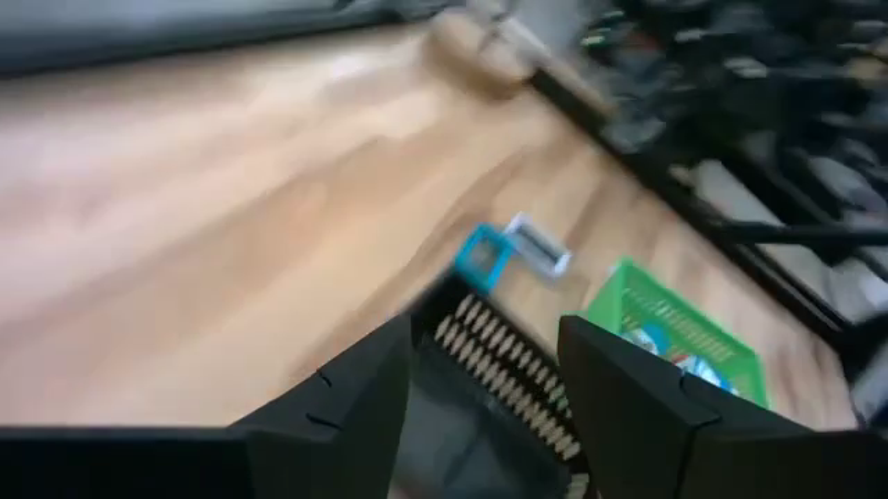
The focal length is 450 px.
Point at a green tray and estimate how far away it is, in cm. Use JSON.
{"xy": [633, 304], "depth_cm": 37.6}
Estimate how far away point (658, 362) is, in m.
0.08
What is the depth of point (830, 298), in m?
0.66
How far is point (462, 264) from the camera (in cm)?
32.8
